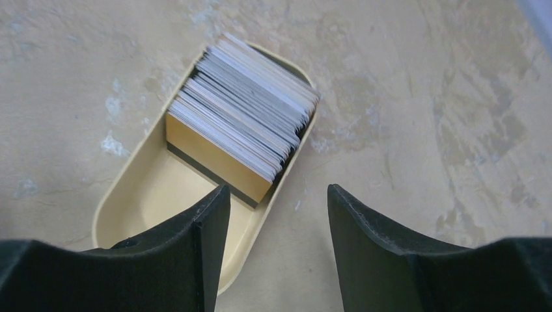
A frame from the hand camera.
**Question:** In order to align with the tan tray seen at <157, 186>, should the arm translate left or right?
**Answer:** left

